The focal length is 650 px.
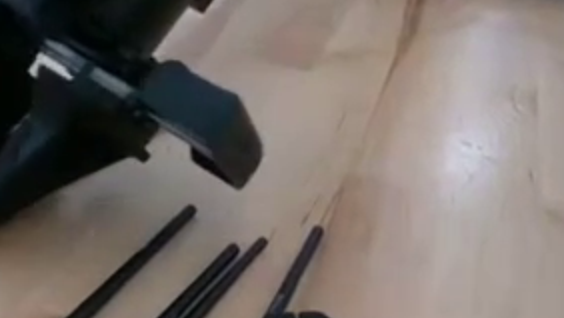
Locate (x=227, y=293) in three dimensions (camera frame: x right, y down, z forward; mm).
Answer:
(-21, 51, 241)

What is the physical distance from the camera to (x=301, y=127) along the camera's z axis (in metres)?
0.357

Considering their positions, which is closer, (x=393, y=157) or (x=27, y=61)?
(x=27, y=61)

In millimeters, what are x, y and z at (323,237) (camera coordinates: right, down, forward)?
(17, 34, 277)

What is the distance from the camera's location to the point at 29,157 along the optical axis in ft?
0.779

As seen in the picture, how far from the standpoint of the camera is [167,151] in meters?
0.321

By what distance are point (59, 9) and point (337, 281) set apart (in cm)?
14.5

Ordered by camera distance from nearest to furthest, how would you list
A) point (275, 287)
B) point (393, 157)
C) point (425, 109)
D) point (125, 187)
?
1. point (275, 287)
2. point (125, 187)
3. point (393, 157)
4. point (425, 109)

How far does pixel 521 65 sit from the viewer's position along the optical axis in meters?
0.465

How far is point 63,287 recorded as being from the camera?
0.234 m

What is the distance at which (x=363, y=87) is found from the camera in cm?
40.8

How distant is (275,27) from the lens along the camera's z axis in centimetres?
47.7

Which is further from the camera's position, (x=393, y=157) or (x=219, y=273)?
(x=393, y=157)

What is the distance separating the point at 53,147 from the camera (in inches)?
9.36

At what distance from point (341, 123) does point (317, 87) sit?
45 mm

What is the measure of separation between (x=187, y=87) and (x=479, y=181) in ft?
0.561

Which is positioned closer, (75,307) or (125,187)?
(75,307)

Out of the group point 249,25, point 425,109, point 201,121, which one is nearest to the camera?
point 201,121

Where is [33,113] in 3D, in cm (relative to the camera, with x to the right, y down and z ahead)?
(-9.3, -1.7, 23.9)

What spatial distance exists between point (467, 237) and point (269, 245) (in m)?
0.089

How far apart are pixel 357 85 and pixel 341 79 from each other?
11 mm

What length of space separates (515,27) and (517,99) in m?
0.134

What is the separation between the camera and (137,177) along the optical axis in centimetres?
29.9
